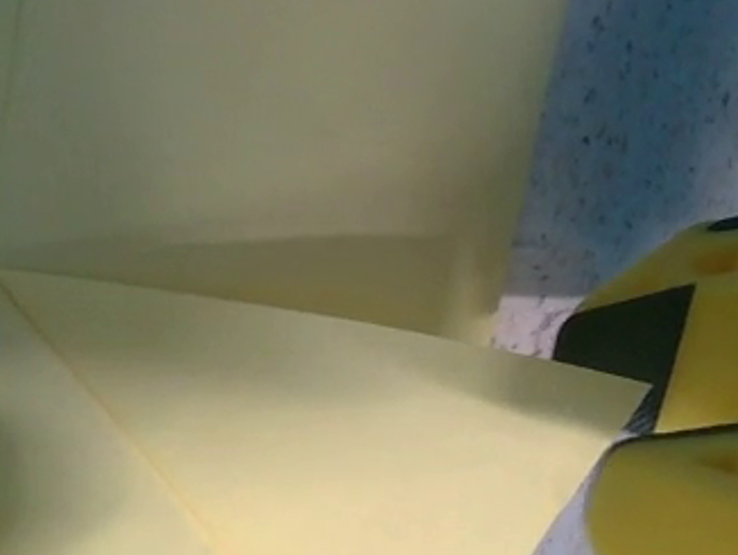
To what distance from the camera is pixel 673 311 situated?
0.456ft

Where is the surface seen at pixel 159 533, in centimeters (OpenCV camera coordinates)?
(-2.7, 3.3, 11.2)

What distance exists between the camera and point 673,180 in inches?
8.13

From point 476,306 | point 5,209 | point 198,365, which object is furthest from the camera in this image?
point 476,306

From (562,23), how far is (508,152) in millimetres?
24

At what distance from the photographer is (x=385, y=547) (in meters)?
0.146

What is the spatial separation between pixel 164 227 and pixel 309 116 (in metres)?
0.025

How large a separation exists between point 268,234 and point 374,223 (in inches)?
0.81

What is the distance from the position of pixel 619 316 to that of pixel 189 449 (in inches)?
2.76

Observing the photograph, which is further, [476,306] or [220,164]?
[476,306]

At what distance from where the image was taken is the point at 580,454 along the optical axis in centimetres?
14.8

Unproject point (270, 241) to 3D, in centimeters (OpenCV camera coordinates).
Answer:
(-1.3, -0.5, 11.4)

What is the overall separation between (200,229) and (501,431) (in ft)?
0.210

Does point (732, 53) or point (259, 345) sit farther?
point (732, 53)

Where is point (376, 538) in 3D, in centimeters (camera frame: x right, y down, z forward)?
(0.1, 4.3, 14.4)

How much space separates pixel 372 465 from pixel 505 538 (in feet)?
0.121

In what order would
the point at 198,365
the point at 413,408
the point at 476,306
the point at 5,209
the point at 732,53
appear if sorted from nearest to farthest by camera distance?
the point at 5,209 → the point at 198,365 → the point at 413,408 → the point at 476,306 → the point at 732,53

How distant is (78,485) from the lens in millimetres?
101

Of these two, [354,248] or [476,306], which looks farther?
[476,306]

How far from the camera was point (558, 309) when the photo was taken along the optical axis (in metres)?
0.180

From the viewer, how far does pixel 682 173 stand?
210 mm

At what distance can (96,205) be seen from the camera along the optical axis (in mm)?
94

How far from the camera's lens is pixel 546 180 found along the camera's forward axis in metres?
0.163
